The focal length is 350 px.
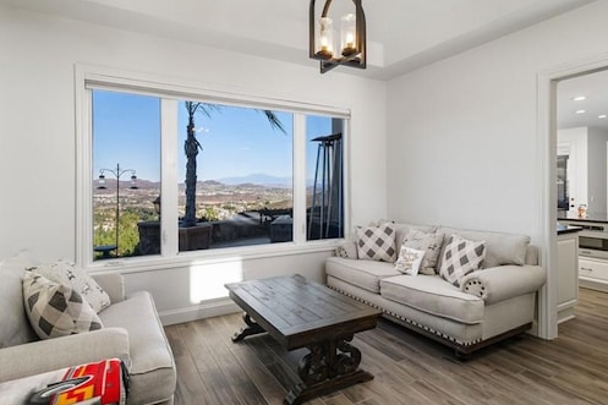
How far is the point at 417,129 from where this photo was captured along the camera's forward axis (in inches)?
172

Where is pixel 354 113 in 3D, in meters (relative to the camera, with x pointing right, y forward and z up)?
(0.67, 4.56, 1.20)

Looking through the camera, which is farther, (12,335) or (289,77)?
(289,77)

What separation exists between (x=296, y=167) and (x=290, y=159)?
119 mm

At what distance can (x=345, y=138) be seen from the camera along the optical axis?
4582 millimetres

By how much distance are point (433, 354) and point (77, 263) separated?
3153 mm

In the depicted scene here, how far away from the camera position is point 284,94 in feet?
13.1

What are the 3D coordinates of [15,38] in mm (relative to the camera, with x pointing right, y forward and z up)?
(-2367, 2772, 1348)

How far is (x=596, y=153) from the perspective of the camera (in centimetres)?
749

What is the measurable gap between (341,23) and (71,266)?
8.29 ft

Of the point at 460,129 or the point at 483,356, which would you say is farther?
the point at 460,129

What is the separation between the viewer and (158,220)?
11.6ft

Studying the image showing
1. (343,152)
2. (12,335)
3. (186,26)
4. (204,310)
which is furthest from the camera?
(343,152)

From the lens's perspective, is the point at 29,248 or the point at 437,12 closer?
the point at 29,248

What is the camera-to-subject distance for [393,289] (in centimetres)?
323

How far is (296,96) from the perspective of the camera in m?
4.08

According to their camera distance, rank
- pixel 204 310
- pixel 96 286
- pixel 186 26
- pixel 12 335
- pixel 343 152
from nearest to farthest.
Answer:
pixel 12 335 → pixel 96 286 → pixel 186 26 → pixel 204 310 → pixel 343 152

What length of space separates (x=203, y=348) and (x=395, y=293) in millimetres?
1755

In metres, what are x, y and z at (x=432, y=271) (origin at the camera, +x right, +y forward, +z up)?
(1.30, 3.53, -0.69)

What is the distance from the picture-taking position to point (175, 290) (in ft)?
11.6

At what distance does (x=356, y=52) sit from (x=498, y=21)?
1.82 metres

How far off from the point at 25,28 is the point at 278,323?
3.14 metres

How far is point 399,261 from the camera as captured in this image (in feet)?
11.9
